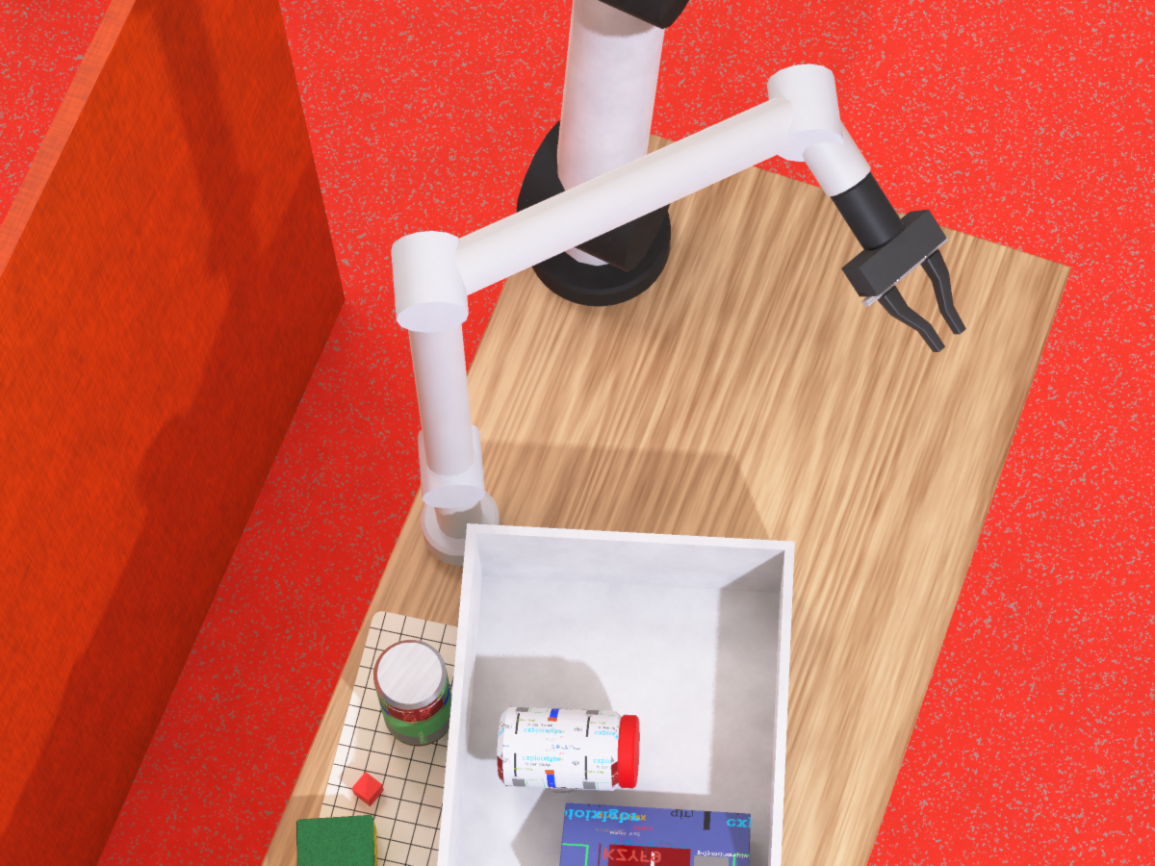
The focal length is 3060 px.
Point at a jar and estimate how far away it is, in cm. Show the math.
Pixel: (568, 749)
Endpoints: (497, 746), (639, 751)
Size in pixels = √((639 - 497)² + (751 - 746)²) = 142 px
True size ≈ 12.7 cm
Distance = focal length · true size / size in pixels = 3060 · 12.7 / 142 = 273.7 cm
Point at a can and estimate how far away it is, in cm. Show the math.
Pixel: (413, 692)
Endpoints: (379, 701), (449, 684)
Size in pixels = √((449 - 379)² + (701 - 684)²) = 72 px
True size ≈ 6.4 cm
Distance = focal length · true size / size in pixels = 3060 · 6.4 / 72 = 272.0 cm
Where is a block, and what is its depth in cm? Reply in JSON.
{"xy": [368, 789], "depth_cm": 281.2}
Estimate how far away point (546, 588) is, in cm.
290.1
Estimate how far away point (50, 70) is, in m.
3.953
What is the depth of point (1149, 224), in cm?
383.1
